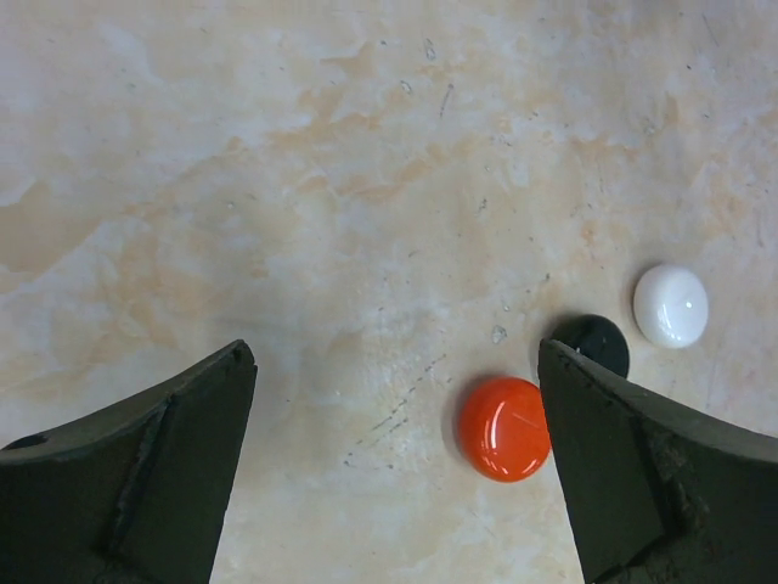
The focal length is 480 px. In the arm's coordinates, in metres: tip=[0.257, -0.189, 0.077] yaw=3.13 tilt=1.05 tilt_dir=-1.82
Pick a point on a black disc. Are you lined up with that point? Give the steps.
Black disc: pixel (590, 335)
Going straight down, the gripper lands at: (343, 353)
Offset right in the image ≈ 0.124 m
Offset up in the image ≈ 0.009 m
Image right, in the arm's axes = (cos(yaw), sin(yaw)) = (cos(3.13), sin(3.13)) = (-1.000, 0.012)
Image up, in the arm's axes = (-sin(yaw), cos(yaw)) = (-0.012, -1.000)
Move = offset right · image right + offset up · image up = 0.124 · (-1.000, 0.012) + 0.009 · (-0.012, -1.000) = (-0.124, -0.008) m
Goal = tip + move = (0.257, -0.189) + (-0.124, -0.008) = (0.133, -0.197) m
Distance to move = √((-0.124)² + (-0.008)²) = 0.124 m
Lined up (within 0.02 m)? 0.124 ≥ 0.02, so no
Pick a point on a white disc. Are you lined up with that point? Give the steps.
White disc: pixel (671, 298)
Going straight down, the gripper lands at: (343, 353)
Offset right in the image ≈ 0.185 m
Offset up in the image ≈ 0.031 m
Image right, in the arm's axes = (cos(yaw), sin(yaw)) = (cos(3.13), sin(3.13)) = (-1.000, 0.012)
Image up, in the arm's axes = (-sin(yaw), cos(yaw)) = (-0.012, -1.000)
Move = offset right · image right + offset up · image up = 0.185 · (-1.000, 0.012) + 0.031 · (-0.012, -1.000) = (-0.185, -0.029) m
Goal = tip + move = (0.257, -0.189) + (-0.185, -0.029) = (0.072, -0.218) m
Distance to move = √((-0.185)² + (-0.029)²) = 0.187 m
Lined up (within 0.02 m)? 0.187 ≥ 0.02, so no
